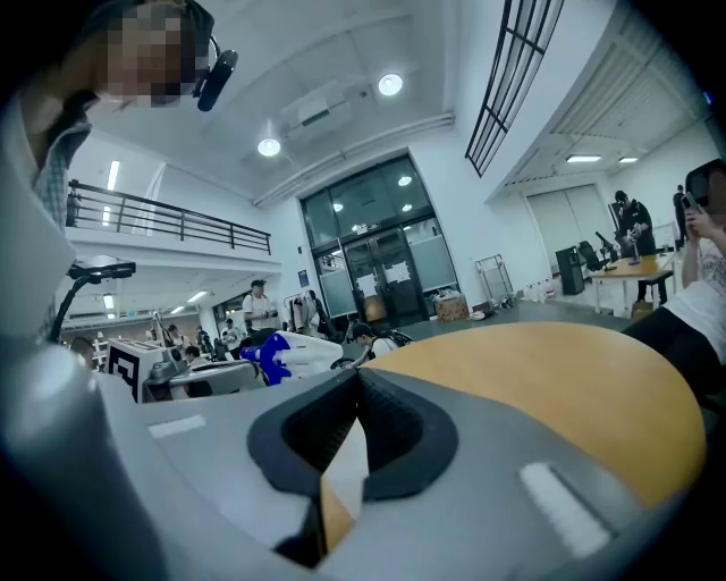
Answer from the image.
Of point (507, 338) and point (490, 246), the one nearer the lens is point (507, 338).
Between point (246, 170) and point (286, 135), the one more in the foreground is point (286, 135).
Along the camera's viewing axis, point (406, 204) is 3.31 metres out.
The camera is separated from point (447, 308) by 2.82 metres.
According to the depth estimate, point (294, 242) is 3.76 metres from the camera.
